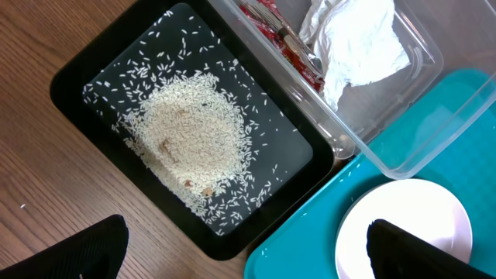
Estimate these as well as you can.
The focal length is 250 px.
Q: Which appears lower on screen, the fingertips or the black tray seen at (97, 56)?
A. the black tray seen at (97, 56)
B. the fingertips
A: B
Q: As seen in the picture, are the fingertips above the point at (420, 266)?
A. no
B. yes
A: B
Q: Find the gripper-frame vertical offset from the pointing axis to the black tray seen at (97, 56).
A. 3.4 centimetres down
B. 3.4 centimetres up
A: B
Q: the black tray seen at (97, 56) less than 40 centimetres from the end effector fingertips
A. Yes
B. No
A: A
